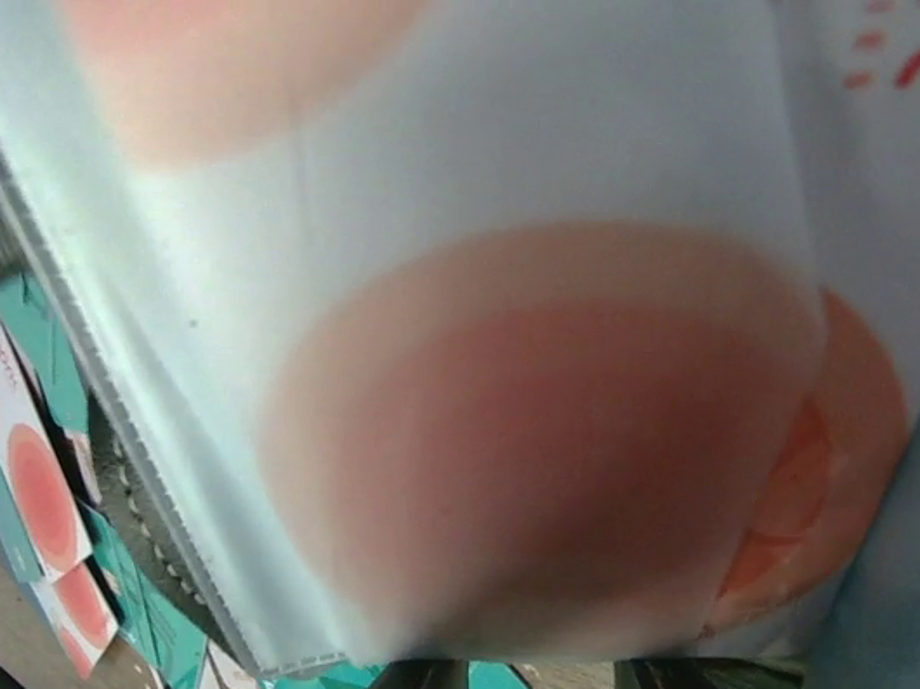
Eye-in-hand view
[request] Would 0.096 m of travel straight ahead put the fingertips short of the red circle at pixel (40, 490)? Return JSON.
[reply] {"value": true}
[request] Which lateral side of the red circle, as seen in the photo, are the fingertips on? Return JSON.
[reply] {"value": "right"}
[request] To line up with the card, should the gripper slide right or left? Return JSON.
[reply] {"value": "left"}
